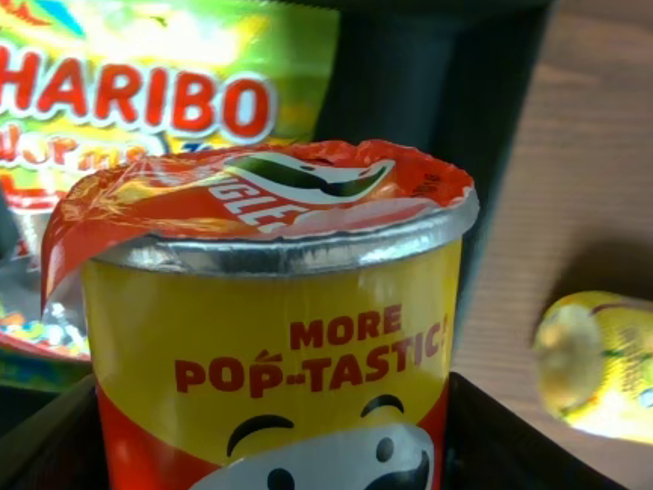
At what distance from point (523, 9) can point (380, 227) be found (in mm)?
126

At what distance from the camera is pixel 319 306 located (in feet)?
0.195

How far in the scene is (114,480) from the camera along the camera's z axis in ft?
0.252

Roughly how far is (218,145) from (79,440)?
0.405ft

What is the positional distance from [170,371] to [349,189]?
1.42 inches

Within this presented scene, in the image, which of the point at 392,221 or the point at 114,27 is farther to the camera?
the point at 114,27

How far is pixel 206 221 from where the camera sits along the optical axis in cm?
6.1

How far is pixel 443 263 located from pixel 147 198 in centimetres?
4.3

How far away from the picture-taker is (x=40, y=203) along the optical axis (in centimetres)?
17.4

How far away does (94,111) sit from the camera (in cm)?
16.8

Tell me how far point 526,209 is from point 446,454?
16.2 centimetres

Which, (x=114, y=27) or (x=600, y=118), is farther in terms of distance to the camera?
(x=600, y=118)

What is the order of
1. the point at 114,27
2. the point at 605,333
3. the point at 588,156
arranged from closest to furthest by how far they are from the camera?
the point at 114,27 → the point at 605,333 → the point at 588,156

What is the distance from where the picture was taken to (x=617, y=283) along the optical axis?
0.241 metres

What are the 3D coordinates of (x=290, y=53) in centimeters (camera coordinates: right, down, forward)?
(-1.3, -7.1, 18.0)

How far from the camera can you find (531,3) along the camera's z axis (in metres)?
0.147

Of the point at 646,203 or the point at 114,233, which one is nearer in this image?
the point at 114,233

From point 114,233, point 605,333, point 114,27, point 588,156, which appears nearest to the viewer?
point 114,233

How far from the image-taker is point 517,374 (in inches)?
10.04

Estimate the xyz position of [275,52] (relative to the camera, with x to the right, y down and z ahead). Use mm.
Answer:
(-19, -71, 179)

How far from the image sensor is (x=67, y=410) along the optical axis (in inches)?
2.90

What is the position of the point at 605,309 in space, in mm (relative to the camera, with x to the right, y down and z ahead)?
(107, 25, 204)

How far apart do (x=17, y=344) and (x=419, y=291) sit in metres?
0.193
